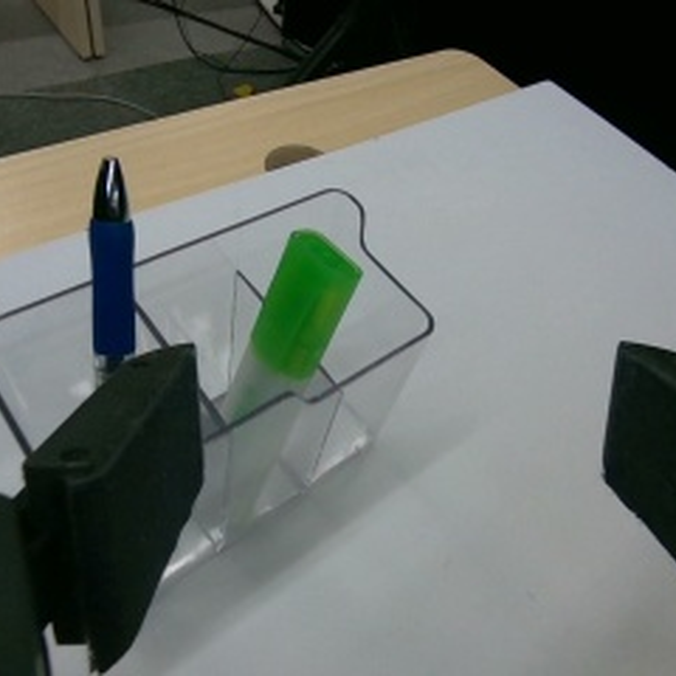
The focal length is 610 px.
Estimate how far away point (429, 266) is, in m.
0.353
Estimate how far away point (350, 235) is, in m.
0.219
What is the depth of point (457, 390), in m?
0.304
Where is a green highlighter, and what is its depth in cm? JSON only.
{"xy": [319, 274], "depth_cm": 17.3}
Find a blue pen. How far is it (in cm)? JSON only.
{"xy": [111, 229], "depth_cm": 16.0}
